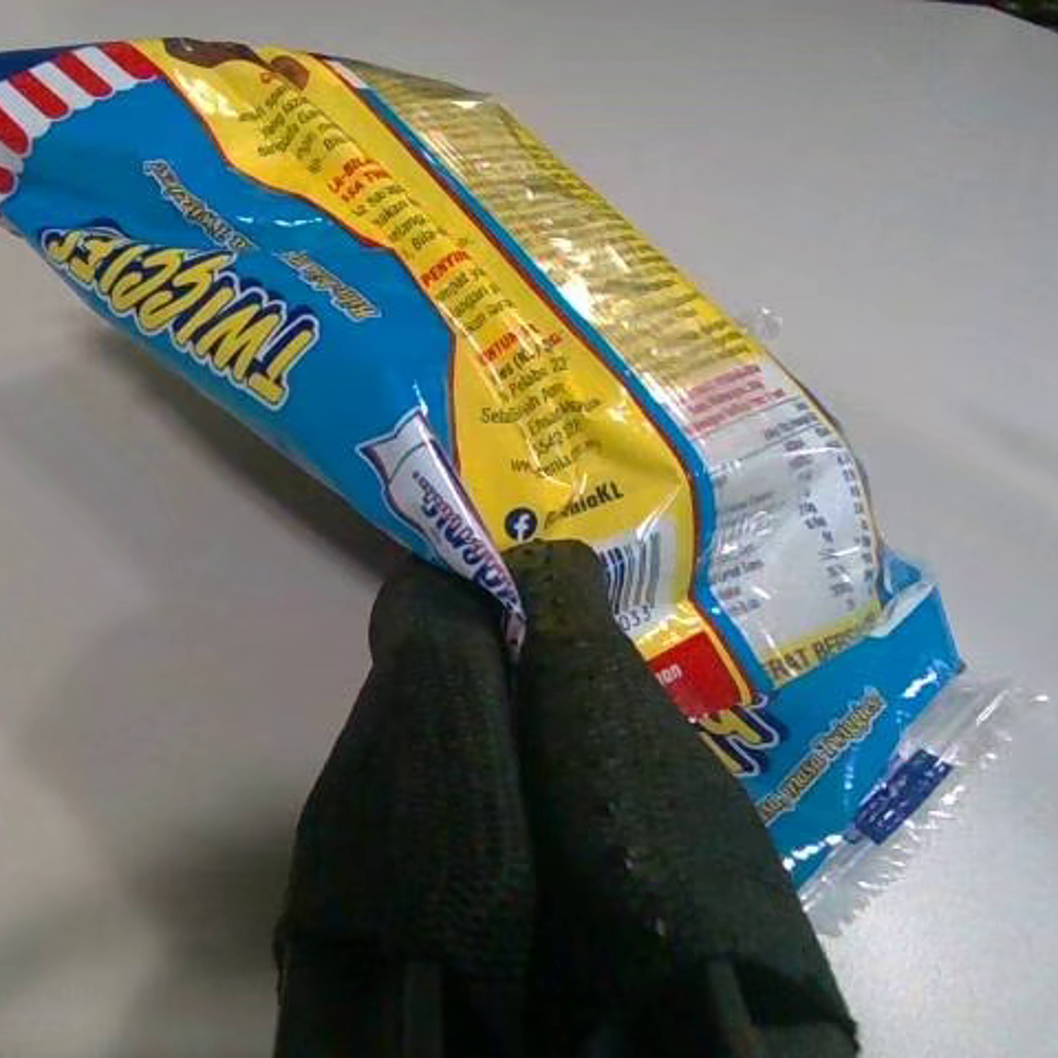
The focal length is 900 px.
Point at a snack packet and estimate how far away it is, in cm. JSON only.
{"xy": [437, 378], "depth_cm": 10.2}
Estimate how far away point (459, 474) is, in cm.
9.9
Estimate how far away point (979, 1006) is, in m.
0.107
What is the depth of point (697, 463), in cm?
11.5
